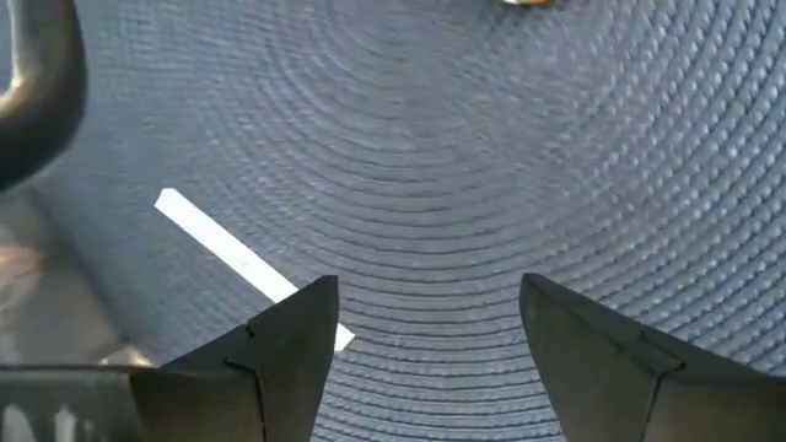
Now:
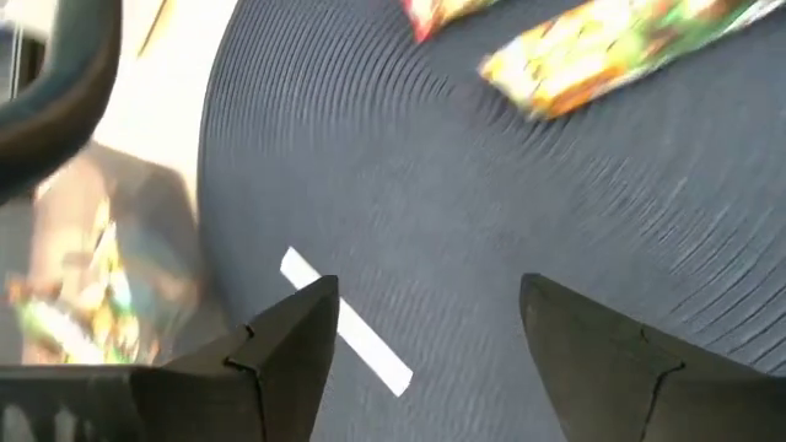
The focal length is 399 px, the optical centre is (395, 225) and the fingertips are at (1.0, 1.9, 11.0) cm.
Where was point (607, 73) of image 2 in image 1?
out of view
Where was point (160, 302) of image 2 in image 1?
out of view
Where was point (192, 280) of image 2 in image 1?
[20, 246]
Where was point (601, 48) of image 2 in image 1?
out of view
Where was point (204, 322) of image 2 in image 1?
[55, 295]
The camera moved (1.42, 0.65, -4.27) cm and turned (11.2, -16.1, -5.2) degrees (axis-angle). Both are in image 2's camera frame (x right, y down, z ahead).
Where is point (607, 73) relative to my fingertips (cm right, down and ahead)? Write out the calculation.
Same point in image 1: out of view, so can't triangulate
Estimated depth ≈ 15.0 cm
Right of the camera ≈ 8.1 cm
Down from the camera ≈ -5.8 cm
Offset = (right, down, depth) - fingertips = (8.1, -5.8, 15.0) - (1.0, 1.9, 11.0) = (7.1, -7.7, 4.0) cm
Between the fingers? no
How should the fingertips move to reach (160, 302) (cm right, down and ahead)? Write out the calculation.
Same point in image 1: out of view, so can't triangulate
Estimated depth ≈ 23.2 cm
Right of the camera ≈ -13.8 cm
Down from the camera ≈ 4.6 cm
Offset = (right, down, depth) - fingertips = (-13.8, 4.6, 23.2) - (1.0, 1.9, 11.0) = (-14.8, 2.7, 12.2) cm
Between the fingers? no
